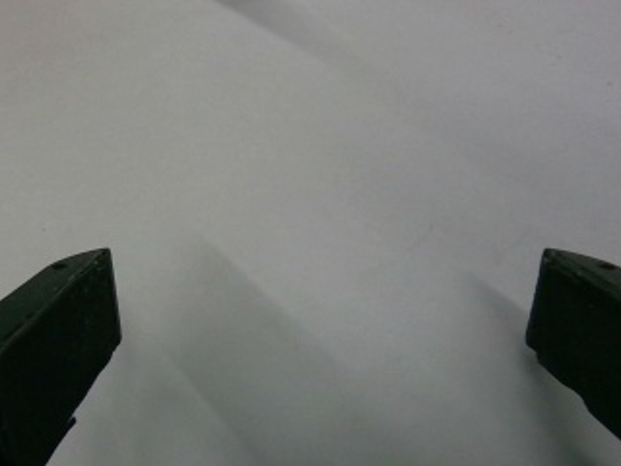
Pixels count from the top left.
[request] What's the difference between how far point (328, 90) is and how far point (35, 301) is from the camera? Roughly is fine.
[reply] Roughly 8 centimeters farther from the camera.
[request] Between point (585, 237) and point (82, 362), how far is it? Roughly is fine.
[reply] About 12 centimeters.
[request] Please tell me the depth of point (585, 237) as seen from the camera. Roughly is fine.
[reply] I'd estimate 12 centimeters.
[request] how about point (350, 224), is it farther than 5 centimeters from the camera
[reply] yep
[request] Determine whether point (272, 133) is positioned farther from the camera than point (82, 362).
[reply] yep
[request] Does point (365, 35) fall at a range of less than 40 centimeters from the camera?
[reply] yep
